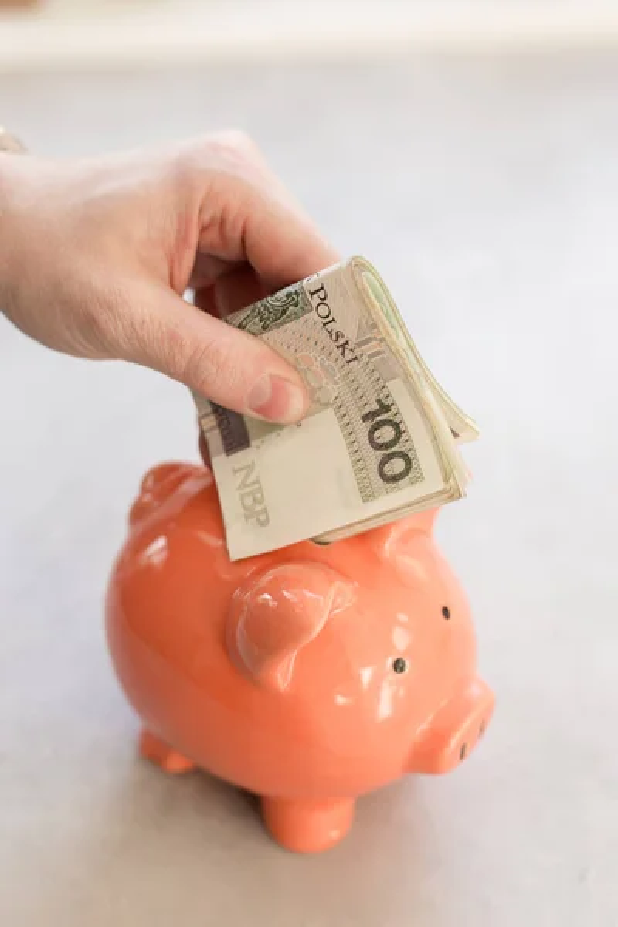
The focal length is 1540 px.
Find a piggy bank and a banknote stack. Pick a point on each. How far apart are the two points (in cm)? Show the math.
Piggy bank: pixel (292, 658), depth ≈ 41.7 cm
Banknote stack: pixel (343, 428), depth ≈ 42.1 cm
Difference in the image plane ≈ 6.4 cm
Depth difference = 42.1 - 41.7 = 0.4 cm
Total distance = √(difference in the image plane² + depth difference²) = √(6.4² + 0.4²) = 6.4 cm
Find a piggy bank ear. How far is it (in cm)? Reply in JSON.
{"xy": [281, 618], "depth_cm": 39.9}
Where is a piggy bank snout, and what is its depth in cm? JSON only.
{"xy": [455, 730], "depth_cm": 43.5}
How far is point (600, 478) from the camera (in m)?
0.602
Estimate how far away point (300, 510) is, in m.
0.424
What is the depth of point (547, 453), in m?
0.613
